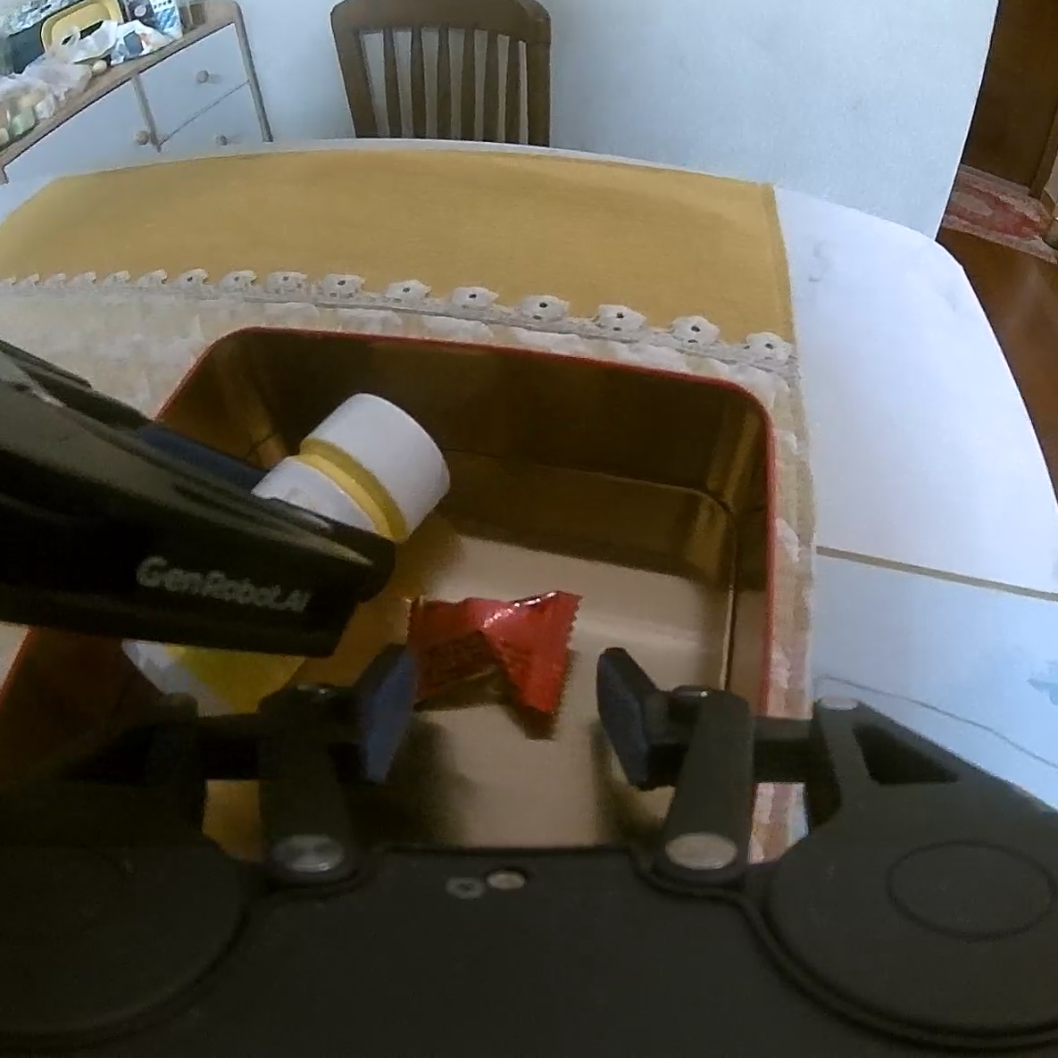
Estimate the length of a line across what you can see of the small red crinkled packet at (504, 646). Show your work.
Physical span: about 4.6 cm
Endpoints: (408, 636), (567, 654)
Apparent span = sqrt((567 - 408)^2 + (654 - 636)^2) = 160 px
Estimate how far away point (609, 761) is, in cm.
18.0
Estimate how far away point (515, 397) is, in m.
0.204
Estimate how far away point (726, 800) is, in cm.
6.5
